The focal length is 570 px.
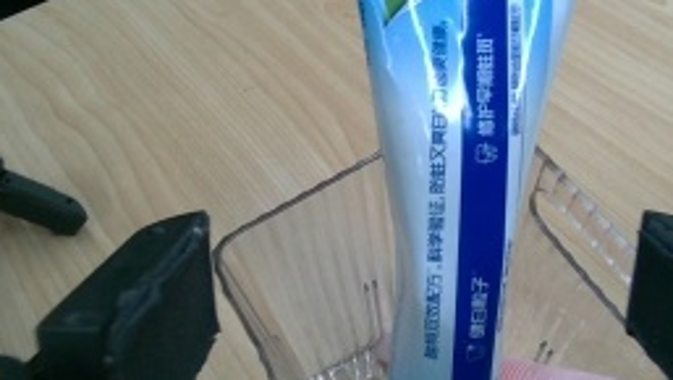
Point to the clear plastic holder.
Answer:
(271, 279)

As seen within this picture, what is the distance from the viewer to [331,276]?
7.34 inches

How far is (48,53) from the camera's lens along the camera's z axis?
39.4cm

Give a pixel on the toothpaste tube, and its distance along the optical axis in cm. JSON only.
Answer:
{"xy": [462, 200], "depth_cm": 13.1}

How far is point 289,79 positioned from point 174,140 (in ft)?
0.253

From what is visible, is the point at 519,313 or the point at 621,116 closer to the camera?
the point at 519,313

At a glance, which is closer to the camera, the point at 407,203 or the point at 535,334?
the point at 407,203

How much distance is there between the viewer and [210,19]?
0.398 meters

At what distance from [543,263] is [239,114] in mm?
218

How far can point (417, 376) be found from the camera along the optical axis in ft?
0.461

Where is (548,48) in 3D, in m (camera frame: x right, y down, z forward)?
(0.050, -0.033, 0.131)

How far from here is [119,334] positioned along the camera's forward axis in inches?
2.59

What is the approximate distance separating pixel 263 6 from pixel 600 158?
0.804ft

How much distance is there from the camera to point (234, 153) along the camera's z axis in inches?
12.58

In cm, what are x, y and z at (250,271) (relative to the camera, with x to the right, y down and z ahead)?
(-2.4, 2.3, 16.4)

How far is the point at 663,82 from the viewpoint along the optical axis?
1.041 feet

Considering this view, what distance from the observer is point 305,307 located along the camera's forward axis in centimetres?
19.2

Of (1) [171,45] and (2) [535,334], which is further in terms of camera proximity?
(1) [171,45]

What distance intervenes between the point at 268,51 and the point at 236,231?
9.34 inches
